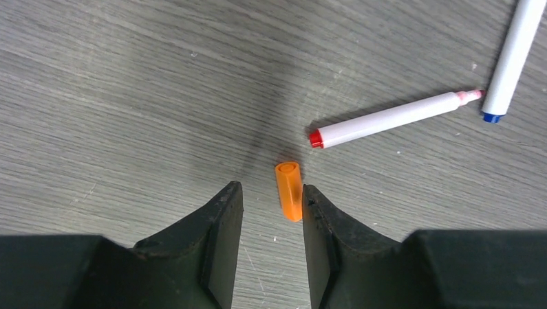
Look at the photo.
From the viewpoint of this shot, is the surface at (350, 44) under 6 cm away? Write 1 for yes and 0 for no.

0

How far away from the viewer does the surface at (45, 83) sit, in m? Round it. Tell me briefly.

Relative to the camera, the surface at (45, 83) sits at a depth of 0.12 m.

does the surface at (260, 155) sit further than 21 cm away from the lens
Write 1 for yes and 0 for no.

0

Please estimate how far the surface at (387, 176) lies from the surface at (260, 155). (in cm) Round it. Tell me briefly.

As the crow flies, the surface at (387, 176) to the surface at (260, 155) is 7 cm.

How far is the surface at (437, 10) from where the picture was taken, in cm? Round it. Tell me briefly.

Seen from the camera, the surface at (437, 10) lies at a depth of 12 cm.

